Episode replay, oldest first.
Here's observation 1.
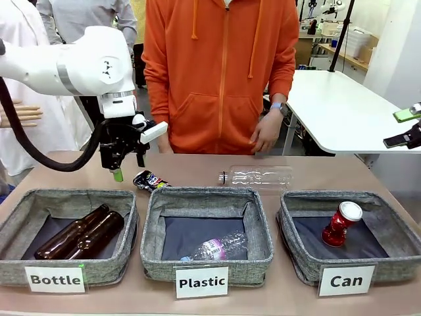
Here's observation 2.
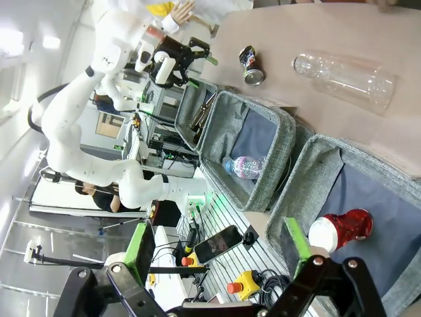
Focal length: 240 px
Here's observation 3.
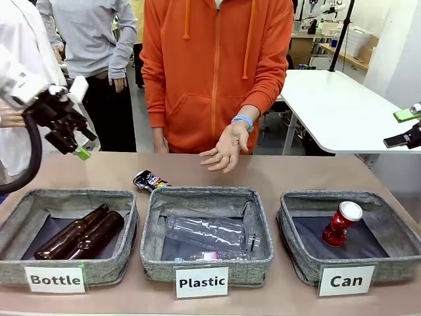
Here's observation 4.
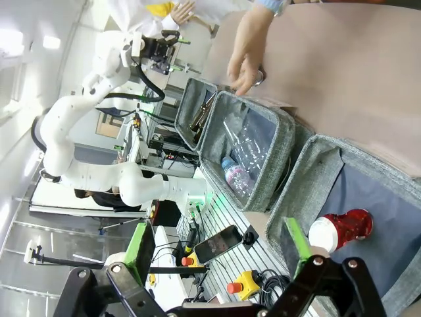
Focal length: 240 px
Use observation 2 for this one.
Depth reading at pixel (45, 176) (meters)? Approximately 2.05 meters.
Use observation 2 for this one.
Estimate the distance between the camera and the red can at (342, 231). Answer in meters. Approximately 0.26 meters.
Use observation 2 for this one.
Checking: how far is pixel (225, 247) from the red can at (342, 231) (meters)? Around 0.51 meters.
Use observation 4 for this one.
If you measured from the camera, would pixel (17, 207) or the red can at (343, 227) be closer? The red can at (343, 227) is the nearer one.
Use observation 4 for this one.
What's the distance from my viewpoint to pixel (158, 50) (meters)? That's 0.70 meters.
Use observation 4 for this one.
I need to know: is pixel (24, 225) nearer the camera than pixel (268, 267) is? nope
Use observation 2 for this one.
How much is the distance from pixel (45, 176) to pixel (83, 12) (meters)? That's roughly 4.07 meters.
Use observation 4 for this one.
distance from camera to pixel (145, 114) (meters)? About 2.31 meters from the camera.
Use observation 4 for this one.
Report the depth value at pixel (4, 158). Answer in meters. I'd say 2.48 meters.
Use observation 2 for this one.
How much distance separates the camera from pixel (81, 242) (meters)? I'd say 3.04 meters.
